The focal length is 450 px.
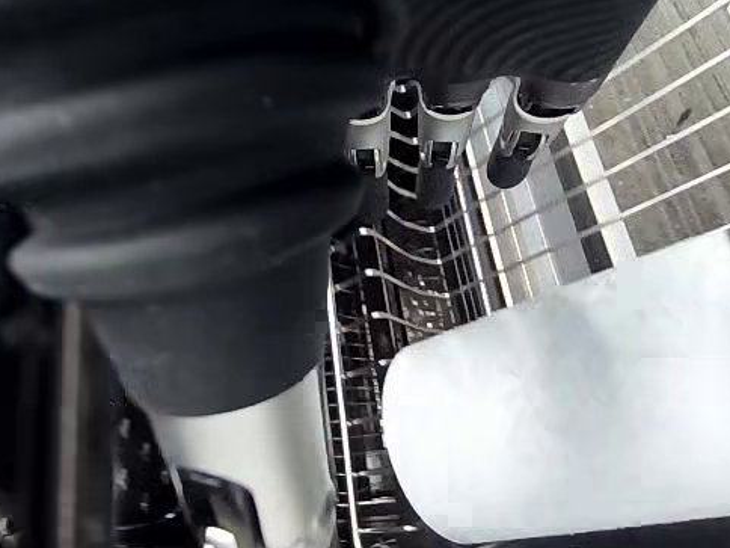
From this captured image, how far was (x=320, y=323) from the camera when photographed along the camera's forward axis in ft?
0.23

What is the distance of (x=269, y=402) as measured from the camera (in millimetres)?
66

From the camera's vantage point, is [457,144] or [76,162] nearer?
[76,162]

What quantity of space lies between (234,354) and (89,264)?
0.02 m

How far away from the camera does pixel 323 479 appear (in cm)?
7.9

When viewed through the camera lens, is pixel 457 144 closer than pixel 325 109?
No

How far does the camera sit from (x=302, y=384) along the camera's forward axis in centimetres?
7.0

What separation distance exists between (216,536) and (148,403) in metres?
0.03

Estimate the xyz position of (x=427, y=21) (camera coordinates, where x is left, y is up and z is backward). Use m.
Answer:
(-0.009, 0.038, -0.072)

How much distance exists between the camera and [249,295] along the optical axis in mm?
58

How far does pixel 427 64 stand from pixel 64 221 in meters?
0.06

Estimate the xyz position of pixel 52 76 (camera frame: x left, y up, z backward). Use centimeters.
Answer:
(3.1, 2.0, -4.5)

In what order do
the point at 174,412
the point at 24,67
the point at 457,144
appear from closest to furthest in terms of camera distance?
the point at 24,67, the point at 174,412, the point at 457,144

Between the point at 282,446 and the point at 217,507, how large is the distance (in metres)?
0.01

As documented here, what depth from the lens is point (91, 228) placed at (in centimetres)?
5.2

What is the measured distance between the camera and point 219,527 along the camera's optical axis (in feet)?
0.23

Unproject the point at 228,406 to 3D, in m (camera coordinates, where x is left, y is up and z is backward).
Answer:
(0.020, -0.019, -0.064)

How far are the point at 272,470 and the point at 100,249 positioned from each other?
42 millimetres

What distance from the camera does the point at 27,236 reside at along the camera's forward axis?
10.6 centimetres

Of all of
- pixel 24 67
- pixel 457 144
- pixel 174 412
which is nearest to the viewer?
pixel 24 67

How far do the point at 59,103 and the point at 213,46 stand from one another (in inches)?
0.67

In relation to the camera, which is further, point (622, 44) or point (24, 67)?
point (622, 44)

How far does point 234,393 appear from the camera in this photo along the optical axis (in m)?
0.06
